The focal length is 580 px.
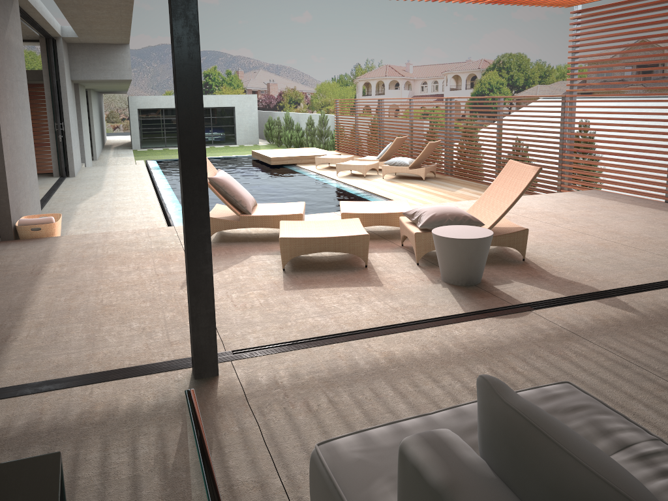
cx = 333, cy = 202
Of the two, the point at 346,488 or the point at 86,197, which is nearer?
the point at 346,488

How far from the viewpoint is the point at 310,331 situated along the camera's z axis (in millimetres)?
3636

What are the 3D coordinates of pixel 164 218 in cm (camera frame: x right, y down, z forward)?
(-257, 25, 873)

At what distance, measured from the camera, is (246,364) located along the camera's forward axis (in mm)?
3140

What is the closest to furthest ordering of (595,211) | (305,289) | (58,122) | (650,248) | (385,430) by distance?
(385,430), (305,289), (650,248), (595,211), (58,122)

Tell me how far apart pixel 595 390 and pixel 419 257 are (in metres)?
2.30

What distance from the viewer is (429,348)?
3.30 metres

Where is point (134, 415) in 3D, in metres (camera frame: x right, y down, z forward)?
(-0.92, 0.98, 2.65)

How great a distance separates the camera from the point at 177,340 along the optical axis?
353 centimetres

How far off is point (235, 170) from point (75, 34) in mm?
4859

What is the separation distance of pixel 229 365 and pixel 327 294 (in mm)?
1300

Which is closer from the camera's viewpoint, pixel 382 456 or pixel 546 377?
pixel 382 456

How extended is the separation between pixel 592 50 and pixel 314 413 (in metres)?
7.96

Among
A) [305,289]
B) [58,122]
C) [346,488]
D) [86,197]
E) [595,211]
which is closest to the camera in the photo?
[346,488]

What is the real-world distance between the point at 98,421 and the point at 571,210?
6.27m

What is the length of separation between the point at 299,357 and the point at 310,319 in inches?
24.0

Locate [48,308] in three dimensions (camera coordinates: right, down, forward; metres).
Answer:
(-2.04, 0.76, 4.11)

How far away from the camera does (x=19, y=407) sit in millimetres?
2741

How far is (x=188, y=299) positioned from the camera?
295 centimetres

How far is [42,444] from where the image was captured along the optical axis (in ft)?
8.00

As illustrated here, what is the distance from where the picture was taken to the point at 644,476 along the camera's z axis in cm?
155

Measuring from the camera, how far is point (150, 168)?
15489 mm

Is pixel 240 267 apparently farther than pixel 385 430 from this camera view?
Yes
